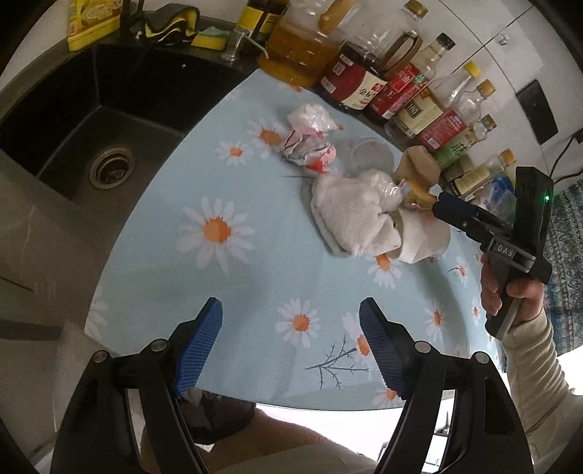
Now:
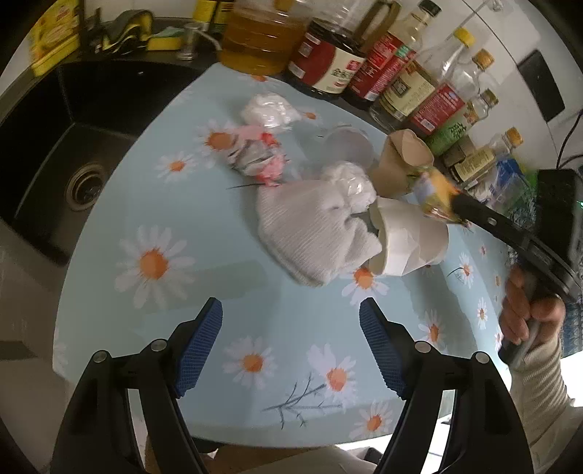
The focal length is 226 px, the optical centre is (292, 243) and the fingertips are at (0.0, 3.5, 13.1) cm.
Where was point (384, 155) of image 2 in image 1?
[401, 166]
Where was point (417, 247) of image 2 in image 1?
[425, 241]
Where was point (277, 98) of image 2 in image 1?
[320, 108]
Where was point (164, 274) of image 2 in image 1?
[227, 239]
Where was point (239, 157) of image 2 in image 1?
[296, 148]
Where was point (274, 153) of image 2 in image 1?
[329, 145]
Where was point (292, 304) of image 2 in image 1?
[331, 274]
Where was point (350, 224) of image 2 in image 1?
[381, 216]
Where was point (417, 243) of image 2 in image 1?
[425, 237]
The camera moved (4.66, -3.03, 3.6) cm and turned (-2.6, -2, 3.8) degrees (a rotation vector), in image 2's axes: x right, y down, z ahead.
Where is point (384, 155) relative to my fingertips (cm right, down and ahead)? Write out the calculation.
Match in image 1: (401, 166)
Lens distortion: too large to triangulate
Estimated depth ≈ 21.3 cm
Right of the camera ≈ 9.8 cm
Down from the camera ≈ -9.4 cm
Offset = (right, down, depth) − fingertips = (9.8, -9.4, 21.3) − (0.0, 3.5, 13.1) = (9.8, -12.9, 8.2) cm
Between the fingers? no
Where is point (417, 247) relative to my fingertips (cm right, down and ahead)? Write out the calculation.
Match in image 1: (425, 241)
Lens distortion: too large to triangulate
Estimated depth ≈ 20.3 cm
Right of the camera ≈ 12.6 cm
Down from the camera ≈ 0.4 cm
Offset = (right, down, depth) − fingertips = (12.6, 0.4, 20.3) − (0.0, 3.5, 13.1) = (12.6, -3.1, 7.2) cm
Between the fingers? no
